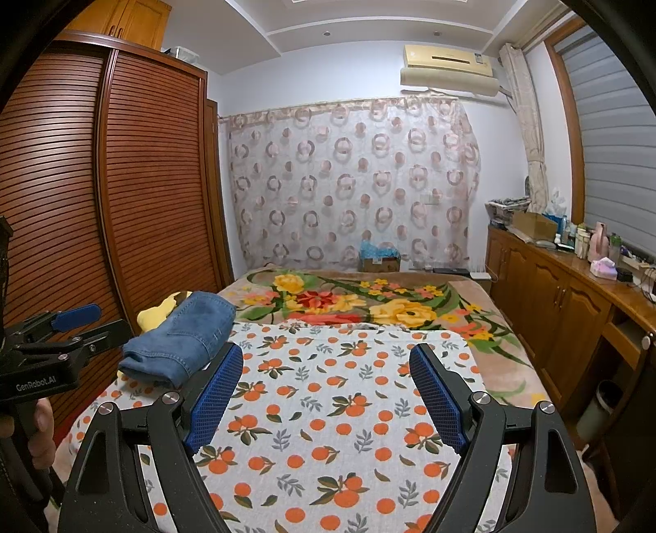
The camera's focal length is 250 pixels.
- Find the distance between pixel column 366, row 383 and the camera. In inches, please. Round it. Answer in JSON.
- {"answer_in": 15}
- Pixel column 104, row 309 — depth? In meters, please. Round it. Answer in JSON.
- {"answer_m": 0.71}
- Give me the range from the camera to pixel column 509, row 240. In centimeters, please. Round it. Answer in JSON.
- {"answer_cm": 155}
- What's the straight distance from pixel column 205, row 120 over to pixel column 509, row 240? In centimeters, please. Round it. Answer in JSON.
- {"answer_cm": 223}
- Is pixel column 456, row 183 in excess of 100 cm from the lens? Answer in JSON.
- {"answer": true}
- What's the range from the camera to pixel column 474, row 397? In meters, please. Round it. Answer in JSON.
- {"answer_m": 0.07}
